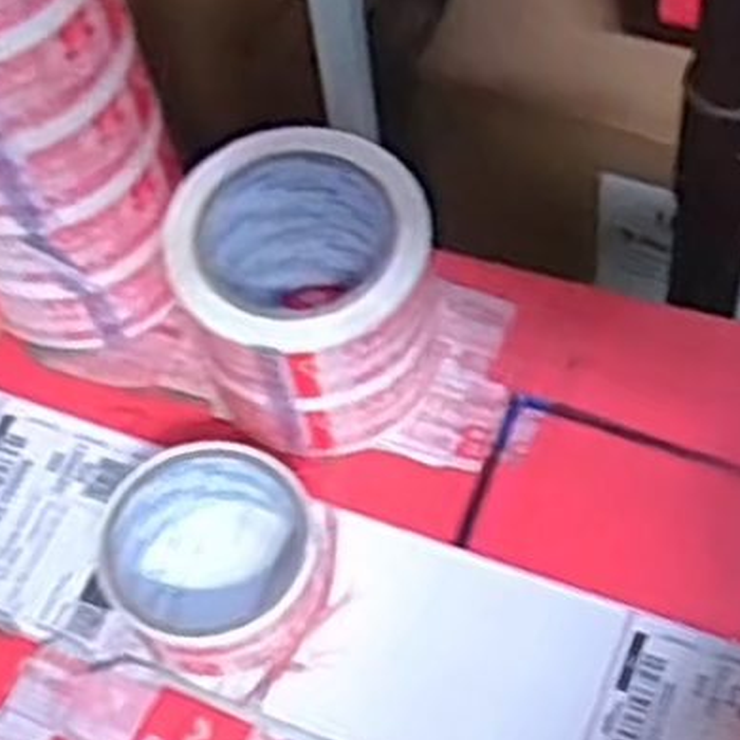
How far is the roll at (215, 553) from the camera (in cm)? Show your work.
Endpoints: (215, 440), (215, 691)
True size ≈ 10.6 cm
Apparent size = 691 - 440 = 251 px
Focal length ≈ 1440 px
Distance from the camera = focal length × true size / apparent size = 1440 × 10.6 / 251 = 60.8 cm
